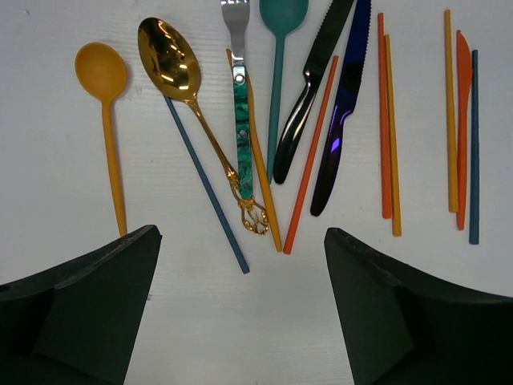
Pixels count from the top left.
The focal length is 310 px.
- In image coordinates where x increases rightward, what sign, negative or positive, does the horizontal displacement from the teal spoon seen at 284,15 to the gold spoon seen at 170,62 have?
- Negative
- Suppose a toss meant for the gold spoon seen at 170,62 hit the teal handle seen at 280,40 instead. Did it go wide to the left or right of the target, as seen by the camera?
- Right
